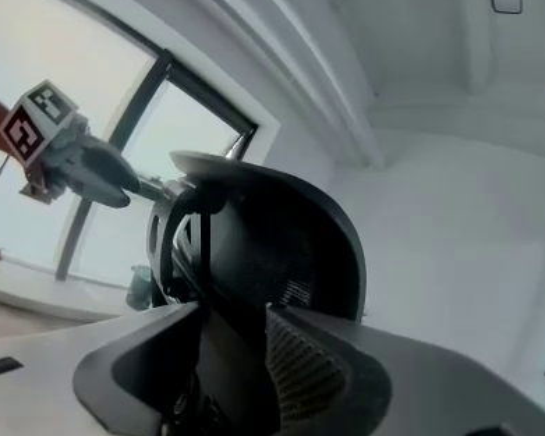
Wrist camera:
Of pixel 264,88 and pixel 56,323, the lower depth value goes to pixel 56,323.
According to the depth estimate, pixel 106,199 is 22 centimeters from the camera.
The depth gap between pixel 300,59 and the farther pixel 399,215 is 79 centimeters.
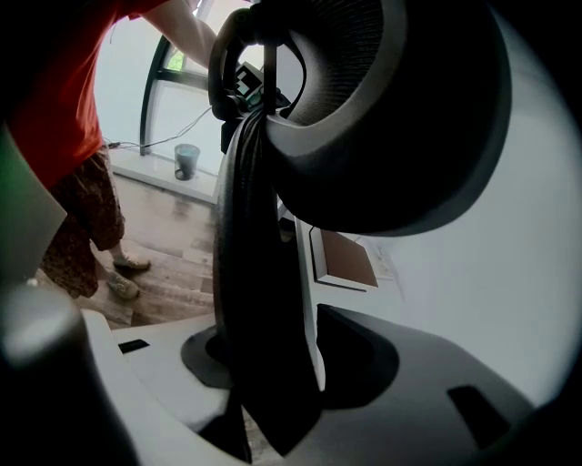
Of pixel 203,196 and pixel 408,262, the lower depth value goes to pixel 408,262.
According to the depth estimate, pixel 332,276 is 28 centimeters from the camera.
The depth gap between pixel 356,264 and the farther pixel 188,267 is 44 centimeters.
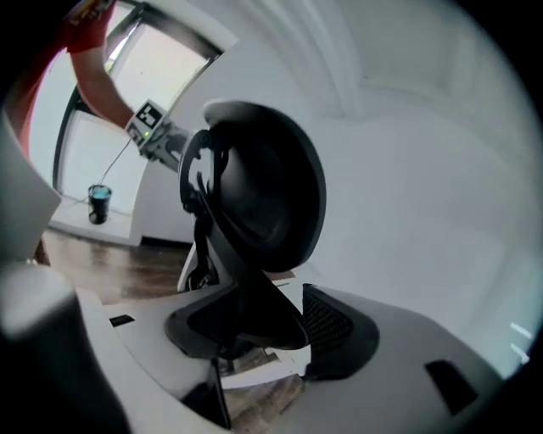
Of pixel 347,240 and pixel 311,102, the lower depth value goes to pixel 347,240.
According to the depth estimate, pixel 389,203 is 71 centimeters from the camera.
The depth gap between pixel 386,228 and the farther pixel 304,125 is 58 centimeters.
